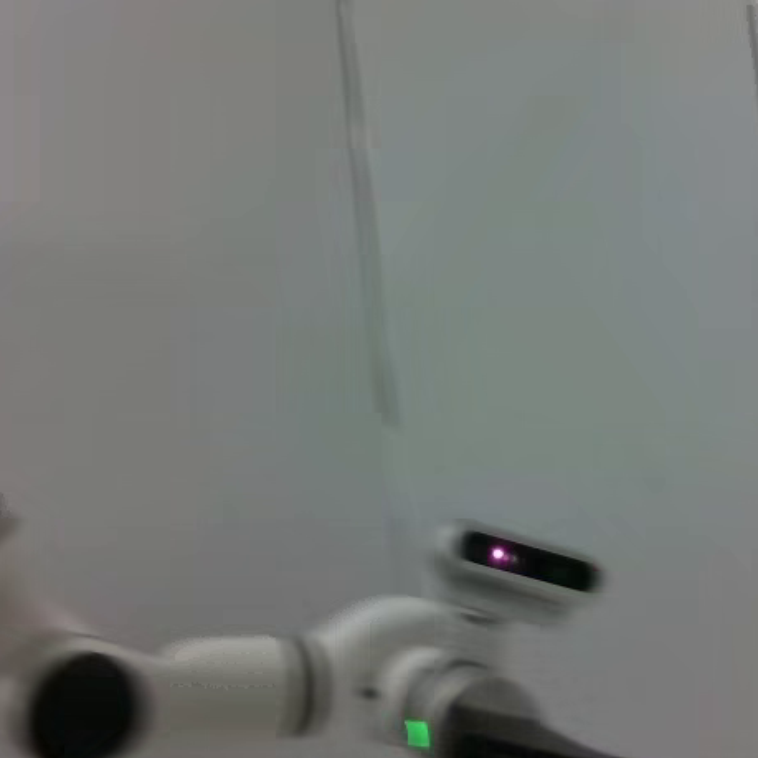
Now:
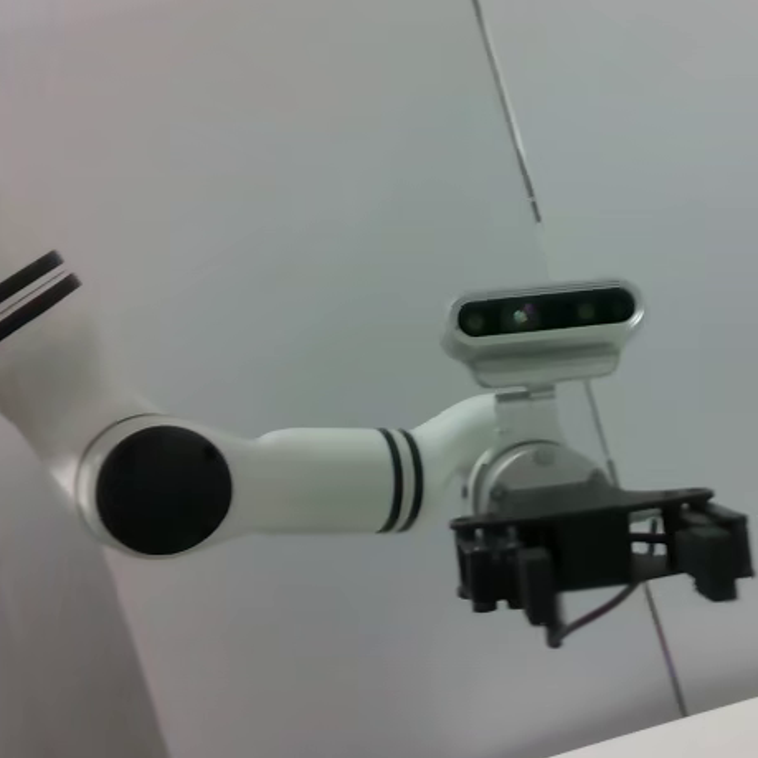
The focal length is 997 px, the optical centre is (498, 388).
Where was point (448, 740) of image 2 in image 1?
out of view
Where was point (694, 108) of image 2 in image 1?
[559, 438]
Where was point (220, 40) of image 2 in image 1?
[150, 298]
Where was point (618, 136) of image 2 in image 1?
[489, 449]
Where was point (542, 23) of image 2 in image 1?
[442, 341]
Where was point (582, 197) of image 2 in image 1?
[448, 496]
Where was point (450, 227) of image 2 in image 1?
[322, 501]
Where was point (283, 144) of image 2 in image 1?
[184, 399]
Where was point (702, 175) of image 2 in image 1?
[556, 498]
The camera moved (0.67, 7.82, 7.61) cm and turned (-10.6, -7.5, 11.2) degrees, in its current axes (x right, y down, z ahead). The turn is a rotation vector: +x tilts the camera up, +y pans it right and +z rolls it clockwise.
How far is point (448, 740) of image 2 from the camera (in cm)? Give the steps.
In image 1: out of view, so can't triangulate
Depth by eye ≈ 77.9 cm
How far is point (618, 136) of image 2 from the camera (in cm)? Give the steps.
In image 1: (489, 449)
Lens distortion: small
Without the rotation = (489, 449) rotated by (10.6, 7.5, -11.2) degrees = (614, 252)
Shift in y = 252 − 136 = 116 px
Pixels from centre = 252 − 388 = -136 px
Depth = (focal length × move down − pixels from centre × move ahead) / shift = (997 × 7.82 − (-136) × 7.61) / 116 = (7796.54 − (-1034.96)) / 116 = 8831.5 / 116 = 76.1 cm
